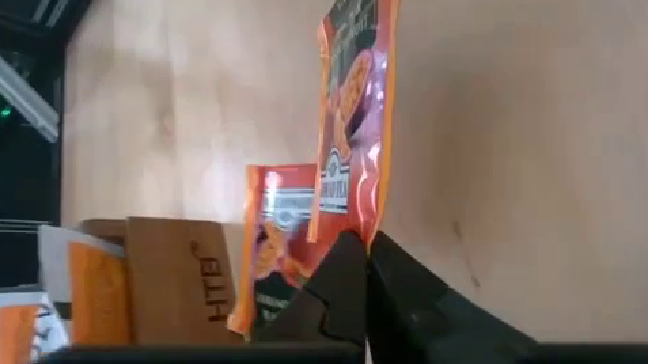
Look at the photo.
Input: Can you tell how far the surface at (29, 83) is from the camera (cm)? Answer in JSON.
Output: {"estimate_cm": 48.7}
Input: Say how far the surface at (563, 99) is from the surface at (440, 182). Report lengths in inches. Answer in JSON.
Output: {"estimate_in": 1.6}
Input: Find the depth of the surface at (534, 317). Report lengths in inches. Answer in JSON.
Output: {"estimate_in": 4.6}
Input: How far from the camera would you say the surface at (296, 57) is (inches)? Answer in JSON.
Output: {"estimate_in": 7.9}
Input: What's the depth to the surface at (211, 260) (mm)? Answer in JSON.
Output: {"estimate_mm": 211}
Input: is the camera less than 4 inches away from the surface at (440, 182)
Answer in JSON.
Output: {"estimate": false}
